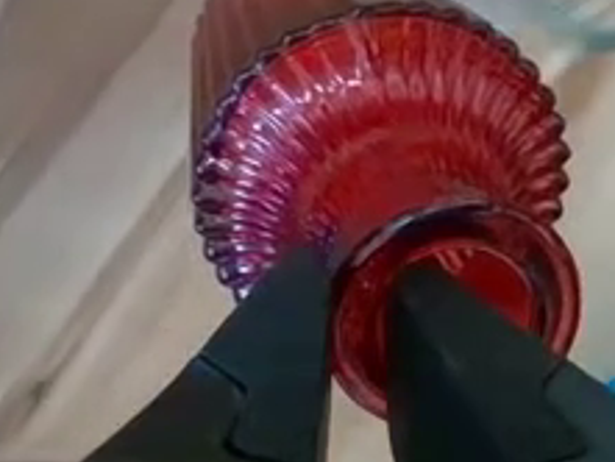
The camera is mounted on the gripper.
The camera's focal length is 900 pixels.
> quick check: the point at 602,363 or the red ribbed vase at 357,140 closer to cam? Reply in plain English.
Measured from the camera, the closer of the point at 602,363 and the red ribbed vase at 357,140 is the red ribbed vase at 357,140.
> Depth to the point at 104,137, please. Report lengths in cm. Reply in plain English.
The distance from the camera to the point at 104,137 is 27.5 centimetres.
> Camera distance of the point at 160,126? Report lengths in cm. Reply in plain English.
From the lens, the point at 160,126 is about 27.8 centimetres away.
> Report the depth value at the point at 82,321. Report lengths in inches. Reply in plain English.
Along the camera's viewing axis, the point at 82,321 is 11.3 inches out.
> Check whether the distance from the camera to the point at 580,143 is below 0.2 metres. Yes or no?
No
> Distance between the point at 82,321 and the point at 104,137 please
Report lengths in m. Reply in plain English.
Between the point at 82,321 and the point at 104,137, the distance is 0.059 metres.
